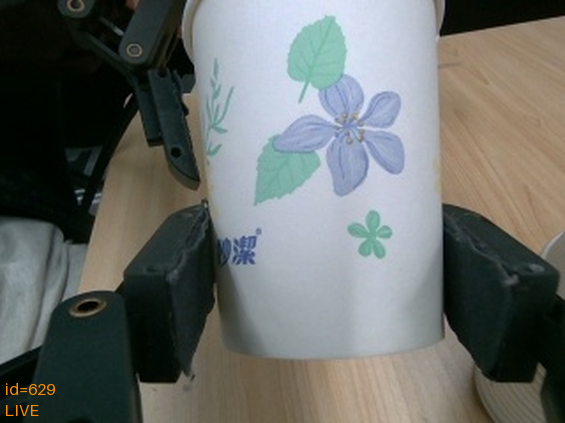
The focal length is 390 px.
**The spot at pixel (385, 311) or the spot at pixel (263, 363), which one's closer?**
the spot at pixel (385, 311)

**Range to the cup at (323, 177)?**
approximately 7.5 centimeters

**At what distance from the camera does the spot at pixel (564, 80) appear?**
approximately 39.3 centimeters

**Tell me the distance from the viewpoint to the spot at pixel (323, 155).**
approximately 7.4 centimeters

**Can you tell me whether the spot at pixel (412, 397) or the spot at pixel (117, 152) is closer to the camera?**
the spot at pixel (412, 397)

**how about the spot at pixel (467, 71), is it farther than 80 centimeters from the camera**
no

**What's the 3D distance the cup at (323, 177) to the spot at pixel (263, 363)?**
approximately 18.2 centimeters

